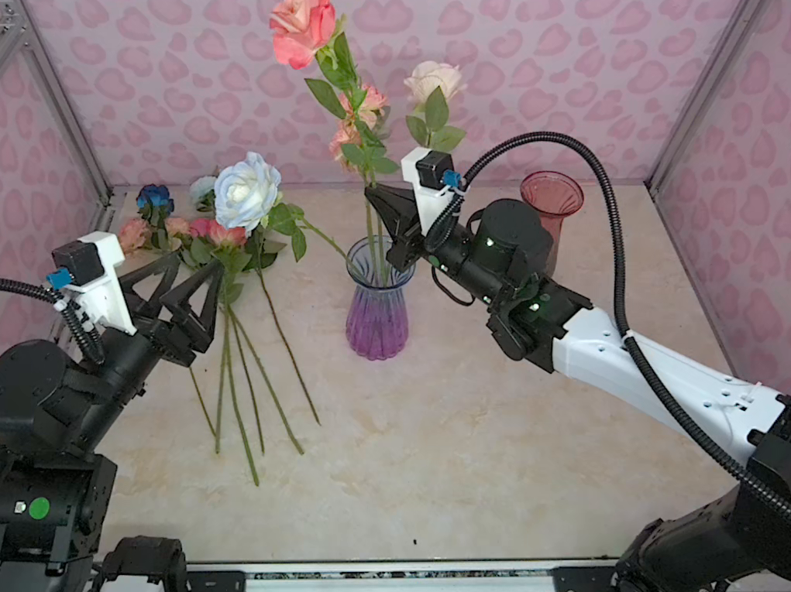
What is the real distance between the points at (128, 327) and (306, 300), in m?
0.555
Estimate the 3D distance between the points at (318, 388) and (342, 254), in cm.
27.3
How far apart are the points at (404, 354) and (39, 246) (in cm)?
68.3
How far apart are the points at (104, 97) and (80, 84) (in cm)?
4.7
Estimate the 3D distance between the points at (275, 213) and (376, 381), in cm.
42.8
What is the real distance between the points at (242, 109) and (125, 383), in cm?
71.5
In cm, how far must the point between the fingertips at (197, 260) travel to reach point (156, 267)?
4.2
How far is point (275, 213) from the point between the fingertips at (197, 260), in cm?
10.1
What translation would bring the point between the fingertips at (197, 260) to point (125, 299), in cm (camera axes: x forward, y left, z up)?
-9.2, 3.9, -3.0
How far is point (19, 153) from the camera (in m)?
0.989
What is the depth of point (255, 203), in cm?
61.6
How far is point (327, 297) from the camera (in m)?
1.060
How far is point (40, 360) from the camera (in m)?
0.437
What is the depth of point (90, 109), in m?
1.116
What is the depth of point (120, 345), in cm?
51.9
